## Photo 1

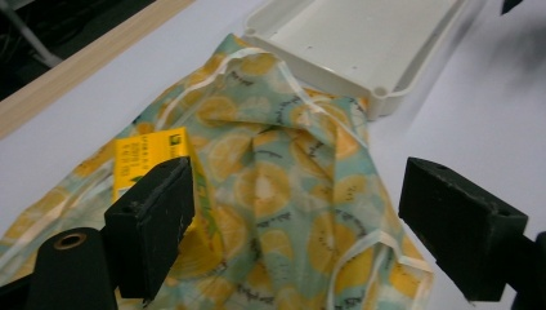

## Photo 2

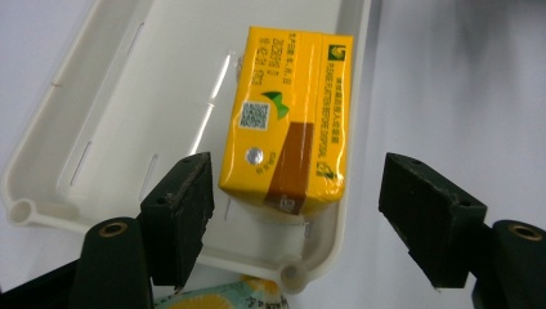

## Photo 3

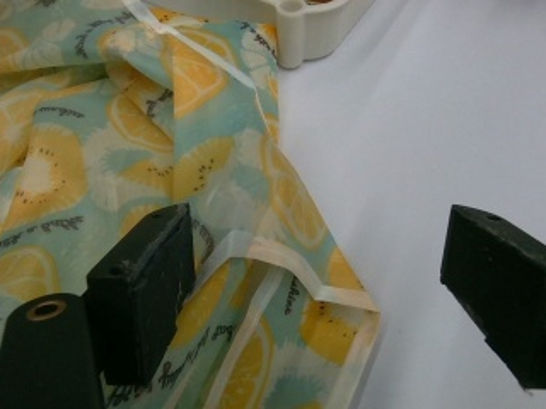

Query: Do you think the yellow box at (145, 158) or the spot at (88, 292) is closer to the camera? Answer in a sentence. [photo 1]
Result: Of the yellow box at (145, 158) and the spot at (88, 292), the camera is closer to the spot at (88, 292).
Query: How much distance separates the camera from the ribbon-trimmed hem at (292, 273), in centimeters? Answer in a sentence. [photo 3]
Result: By my estimate, the ribbon-trimmed hem at (292, 273) is 13.4 centimeters from the camera.
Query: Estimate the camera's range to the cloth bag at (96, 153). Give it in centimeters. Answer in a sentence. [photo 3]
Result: The distance between the lens and the cloth bag at (96, 153) is 14.2 centimeters.
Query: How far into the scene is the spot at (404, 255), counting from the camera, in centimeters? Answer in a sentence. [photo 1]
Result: The camera is separated from the spot at (404, 255) by 21.3 centimeters.
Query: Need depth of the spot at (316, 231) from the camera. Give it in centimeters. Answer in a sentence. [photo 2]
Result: The camera sees the spot at (316, 231) at a depth of 17.8 centimeters.
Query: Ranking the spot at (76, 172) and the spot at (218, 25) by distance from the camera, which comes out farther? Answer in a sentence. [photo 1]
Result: When the spot at (76, 172) and the spot at (218, 25) are compared by camera distance, the farther is the spot at (218, 25).
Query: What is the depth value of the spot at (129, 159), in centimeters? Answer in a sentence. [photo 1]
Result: The range from the camera to the spot at (129, 159) is 15.2 centimeters.
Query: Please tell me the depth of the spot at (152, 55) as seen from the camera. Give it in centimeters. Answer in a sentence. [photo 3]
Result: Looking through the camera, the spot at (152, 55) is about 15.4 centimeters away.
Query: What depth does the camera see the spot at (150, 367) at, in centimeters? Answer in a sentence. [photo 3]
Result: The spot at (150, 367) has a depth from the camera of 7.0 centimeters.
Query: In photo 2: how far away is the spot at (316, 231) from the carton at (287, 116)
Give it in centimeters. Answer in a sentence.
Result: Taking depth into account, the carton at (287, 116) and the spot at (316, 231) are 10.6 centimeters apart.
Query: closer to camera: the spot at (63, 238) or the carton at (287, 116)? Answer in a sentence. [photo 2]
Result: Comparing how far the spot at (63, 238) and the carton at (287, 116) are from the camera, the nearer is the carton at (287, 116).
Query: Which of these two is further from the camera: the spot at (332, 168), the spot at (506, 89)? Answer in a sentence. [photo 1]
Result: Between the spot at (506, 89) and the spot at (332, 168), the one that lies farther from the camera is the spot at (506, 89).
